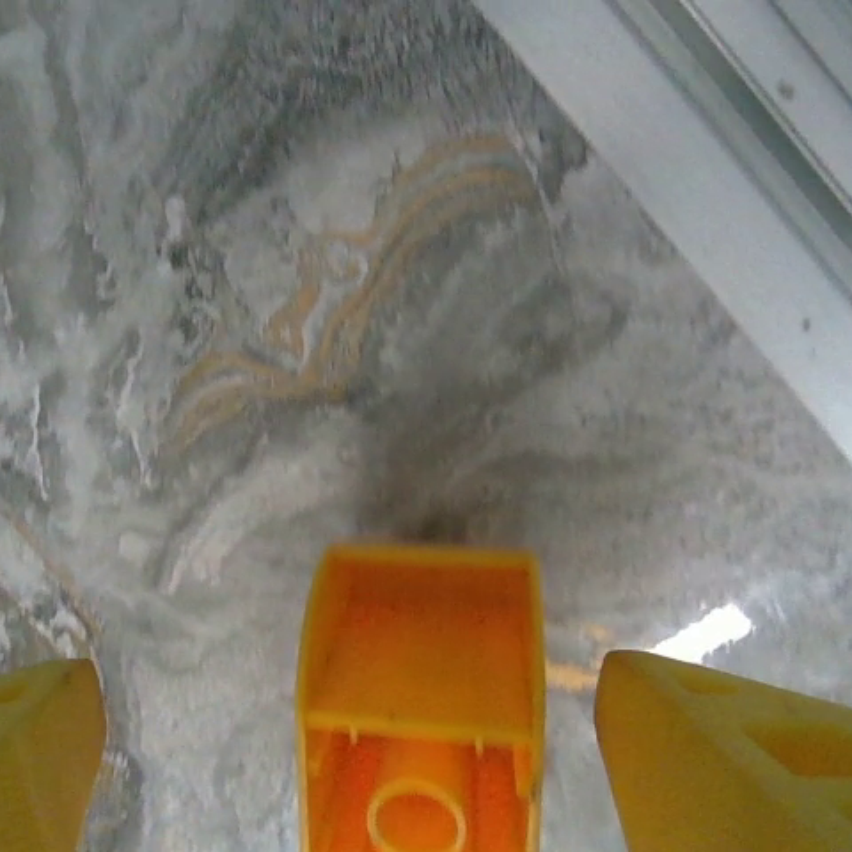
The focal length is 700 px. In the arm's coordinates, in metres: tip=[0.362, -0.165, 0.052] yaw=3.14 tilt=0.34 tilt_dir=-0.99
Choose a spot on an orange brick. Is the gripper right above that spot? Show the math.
Orange brick: pixel (421, 702)
Going straight down, the gripper lands at: (351, 689)
Gap right in the image ≈ 0.010 m
Gap up in the image ≈ -0.001 m
Image right, in the arm's axes = (cos(yaw), sin(yaw)) = (cos(3.14), sin(3.14)) = (-1.000, 0.002)
Image up, in the arm's axes = (-sin(yaw), cos(yaw)) = (-0.002, -1.000)
Move = gap right × image right + gap up × image up = 0.010 × (-1.000, 0.002) + (-0.001) × (-0.002, -1.000) = (-0.010, 0.001) m
Goal = tip + move = (0.362, -0.165) + (-0.010, 0.001) = (0.352, -0.164) m
Distance to move = √((-0.010)² + 0.001²) = 0.010 m
Lined up (within 0.02 m)? 0.010 < 0.02, so yes
